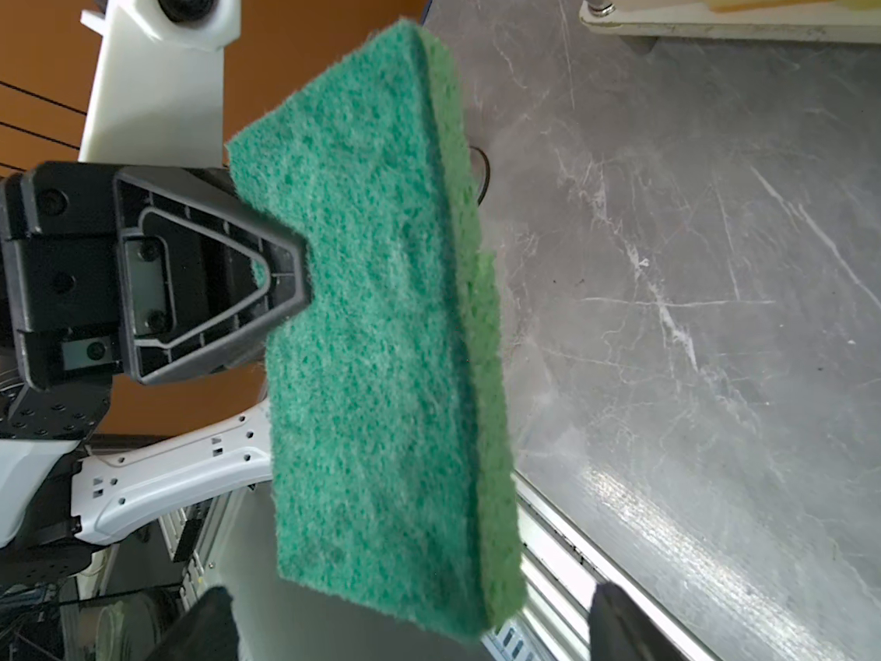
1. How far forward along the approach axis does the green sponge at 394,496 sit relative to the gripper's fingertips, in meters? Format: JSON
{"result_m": 0.02}
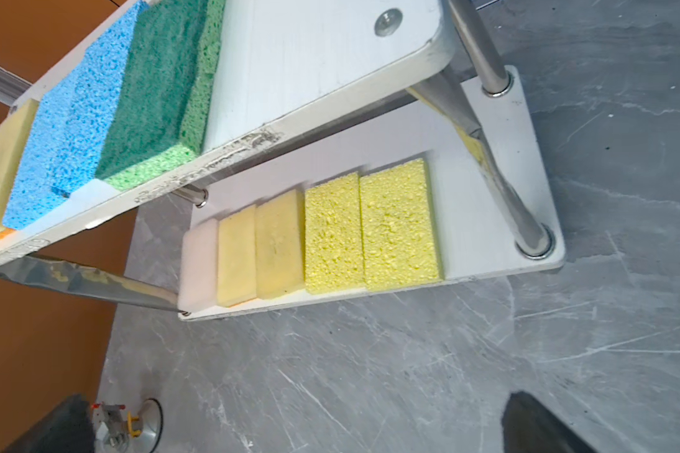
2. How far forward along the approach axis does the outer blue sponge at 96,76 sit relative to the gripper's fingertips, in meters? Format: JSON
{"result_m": 0.24}
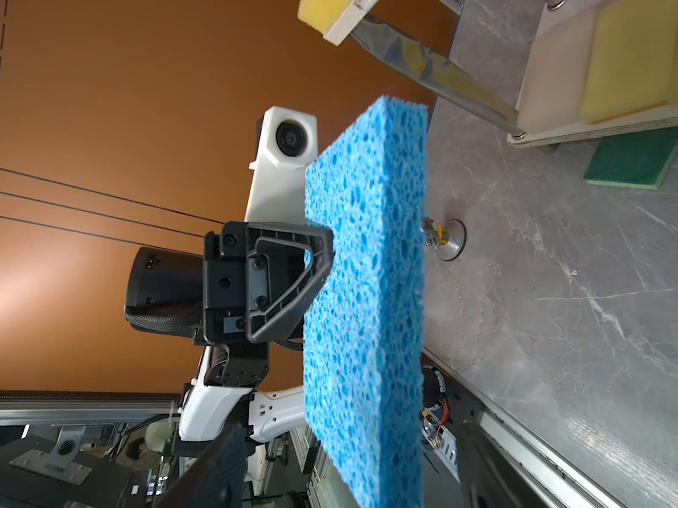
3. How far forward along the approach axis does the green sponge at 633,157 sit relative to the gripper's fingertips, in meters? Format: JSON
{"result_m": 0.28}
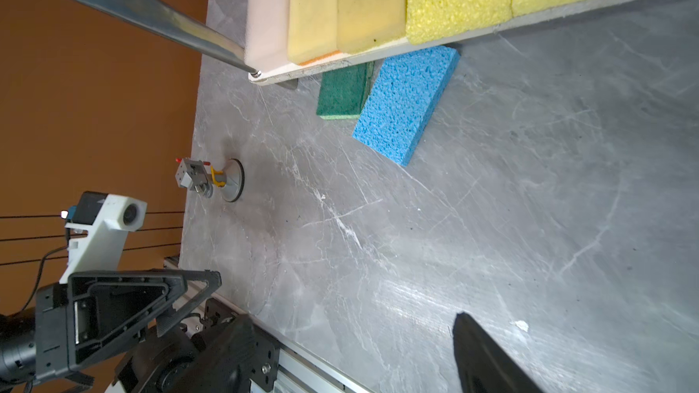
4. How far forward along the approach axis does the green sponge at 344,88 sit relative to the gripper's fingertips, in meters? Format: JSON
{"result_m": 0.28}
